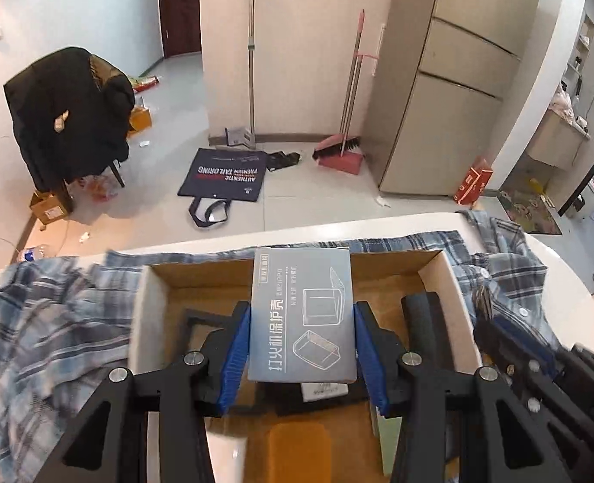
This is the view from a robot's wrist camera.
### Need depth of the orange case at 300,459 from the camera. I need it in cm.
It's about 12.8cm away.

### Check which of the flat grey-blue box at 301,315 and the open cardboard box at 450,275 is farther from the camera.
The open cardboard box is farther.

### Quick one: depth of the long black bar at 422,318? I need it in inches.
Close to 7.3in.

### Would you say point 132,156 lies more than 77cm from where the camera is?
Yes

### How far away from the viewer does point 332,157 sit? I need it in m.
1.410m, roughly.

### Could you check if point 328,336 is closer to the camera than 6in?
Yes

